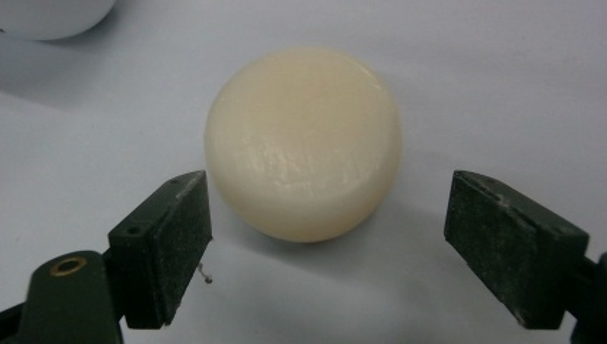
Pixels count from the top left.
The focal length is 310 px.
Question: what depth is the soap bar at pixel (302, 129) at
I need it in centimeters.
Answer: In this image, the depth of the soap bar at pixel (302, 129) is roughly 9.1 centimeters.

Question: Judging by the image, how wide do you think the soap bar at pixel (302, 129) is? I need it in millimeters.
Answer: From the image, the width of the soap bar at pixel (302, 129) is estimated at 60 millimeters.

